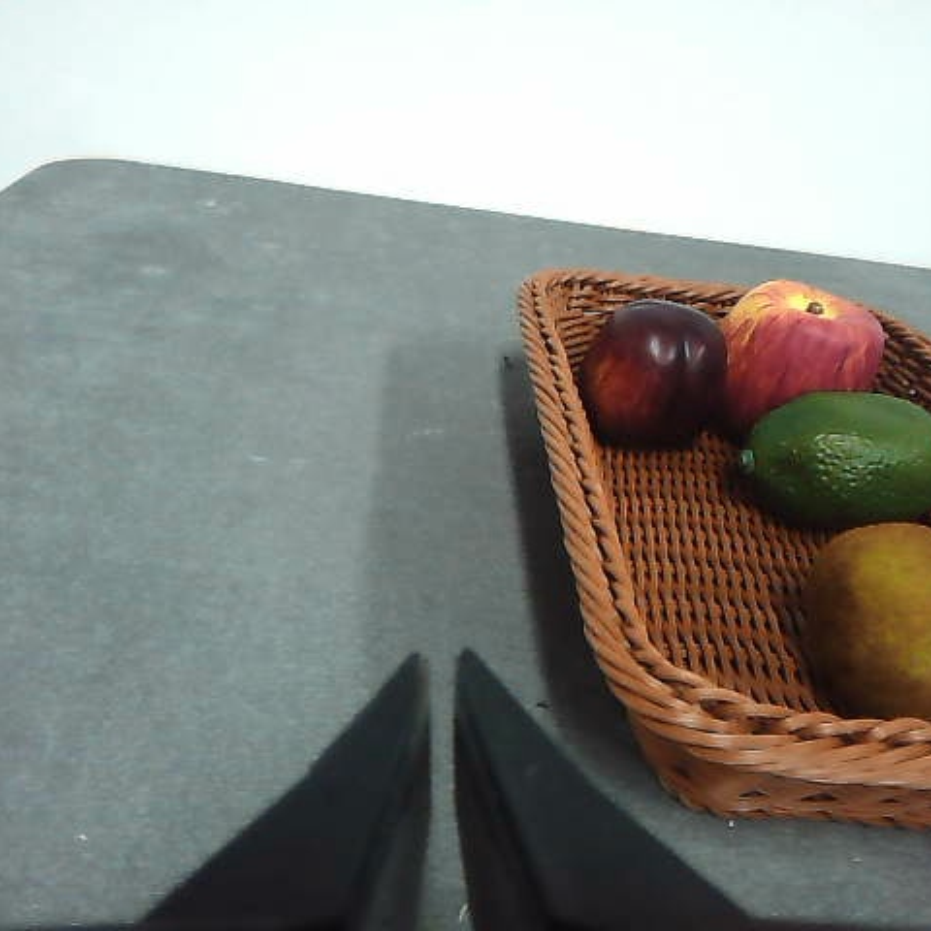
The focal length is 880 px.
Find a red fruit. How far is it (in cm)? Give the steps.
Pixel: (654, 363)
Opposite edges: (653, 301), (653, 445)
Span in the image = 445 − 301 = 144 px
Actual span ≈ 6.2 cm
Distance from the camera = focal length × actual span ÷ span in the image = 880 × 6.2 ÷ 144 = 37.9 cm
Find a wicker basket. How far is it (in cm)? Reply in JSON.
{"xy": [689, 580], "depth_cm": 32.2}
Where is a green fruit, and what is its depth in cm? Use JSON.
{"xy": [831, 456], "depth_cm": 33.4}
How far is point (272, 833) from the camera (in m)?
0.079
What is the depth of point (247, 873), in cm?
7.3
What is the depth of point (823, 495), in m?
0.338
